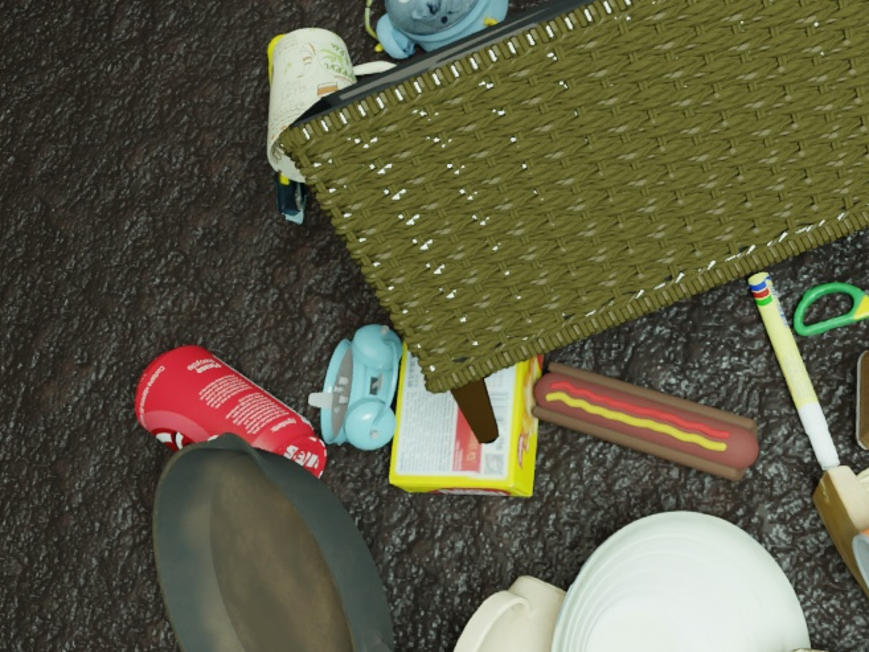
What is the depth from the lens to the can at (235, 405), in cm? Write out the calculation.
Edges: (152, 360), (319, 475)
Physical size across the line of sight ≈ 14.8 cm
Size in the image = sqrt((319 - 152)^2 + (475 - 360)^2) = 203 px
Focal length ≈ 1210 px
Depth = focal length * physical size / size in the image = 1210 * 14.8 / 203 = 88.2 cm
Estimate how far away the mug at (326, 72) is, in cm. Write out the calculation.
Edges: (387, 62), (293, 181)
Physical size across the line of sight ≈ 11.7 cm
Size in the image = sqrt((387 - 293)^2 + (181 - 62)^2) = 152 px
Depth = focal length * physical size / size in the image = 1210 * 11.7 / 152 = 93.1 cm
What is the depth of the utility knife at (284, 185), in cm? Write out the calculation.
Edges: (279, 37), (287, 222)
Physical size across the line of sight ≈ 14.9 cm
Size in the image = sqrt((287 - 279)^2 + (222 - 37)^2) = 185 px
Depth = focal length * physical size / size in the image = 1210 * 14.9 / 185 = 97.5 cm
